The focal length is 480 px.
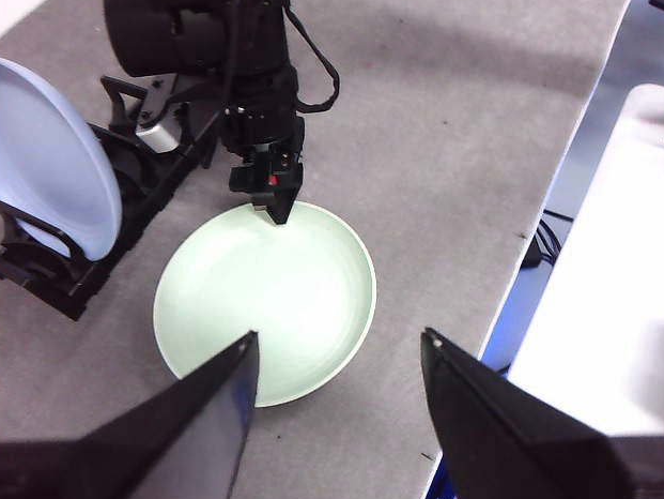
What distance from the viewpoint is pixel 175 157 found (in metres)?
0.530

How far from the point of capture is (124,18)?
1.027 ft

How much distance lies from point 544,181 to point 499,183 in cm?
4.3

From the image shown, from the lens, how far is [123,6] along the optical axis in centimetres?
31.1

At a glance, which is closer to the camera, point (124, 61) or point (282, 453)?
point (124, 61)

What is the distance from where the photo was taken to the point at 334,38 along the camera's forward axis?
625mm

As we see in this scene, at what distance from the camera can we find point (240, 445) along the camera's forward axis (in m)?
0.114

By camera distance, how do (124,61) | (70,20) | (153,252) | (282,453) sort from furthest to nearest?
(70,20), (153,252), (282,453), (124,61)

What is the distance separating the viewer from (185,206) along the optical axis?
52.6cm

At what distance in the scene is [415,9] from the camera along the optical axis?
633mm

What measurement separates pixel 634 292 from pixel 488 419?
0.408 meters

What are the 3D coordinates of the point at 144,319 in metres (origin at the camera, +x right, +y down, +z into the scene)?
(-0.178, 0.067, 0.467)

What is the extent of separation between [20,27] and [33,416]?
585mm

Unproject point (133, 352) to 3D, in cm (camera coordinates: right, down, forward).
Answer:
(-18.3, 9.5, 45.2)

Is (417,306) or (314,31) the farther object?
(314,31)

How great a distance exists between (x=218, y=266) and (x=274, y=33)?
0.225m

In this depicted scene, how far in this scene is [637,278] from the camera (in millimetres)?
426

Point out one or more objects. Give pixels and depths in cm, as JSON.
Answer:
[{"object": "green plate", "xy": [269, 301], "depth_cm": 45.6}, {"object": "blue plate", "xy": [44, 151], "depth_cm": 45.5}, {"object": "rack", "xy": [55, 281], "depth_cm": 47.4}]
